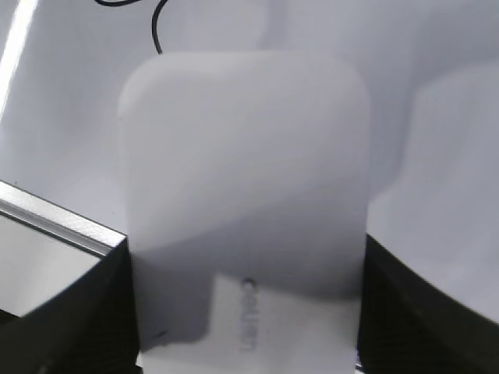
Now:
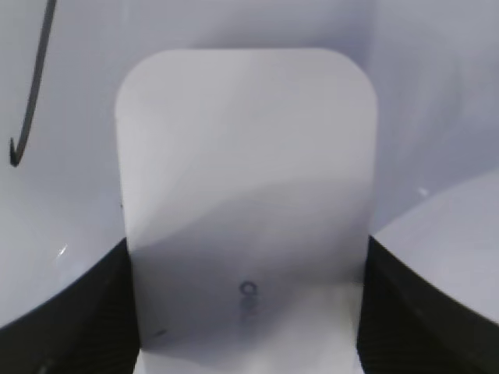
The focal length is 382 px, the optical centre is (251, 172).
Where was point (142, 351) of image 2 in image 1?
moved
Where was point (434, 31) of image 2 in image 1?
out of view
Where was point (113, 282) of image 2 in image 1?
on the gripper
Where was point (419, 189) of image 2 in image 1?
out of view
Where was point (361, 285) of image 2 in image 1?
on the gripper
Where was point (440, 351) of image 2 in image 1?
on the gripper
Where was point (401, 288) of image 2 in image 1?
on the gripper
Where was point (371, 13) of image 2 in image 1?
out of view
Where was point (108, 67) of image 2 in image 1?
out of view
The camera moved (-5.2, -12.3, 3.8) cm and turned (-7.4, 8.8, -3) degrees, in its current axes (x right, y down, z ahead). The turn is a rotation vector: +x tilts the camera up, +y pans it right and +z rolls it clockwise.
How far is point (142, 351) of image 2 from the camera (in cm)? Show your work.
In image 1: it moved, so can't triangulate
Depth by eye ~ 10.5 cm
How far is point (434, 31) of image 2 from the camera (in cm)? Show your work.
In image 1: out of view, so can't triangulate
Depth by eye ~ 11.8 cm
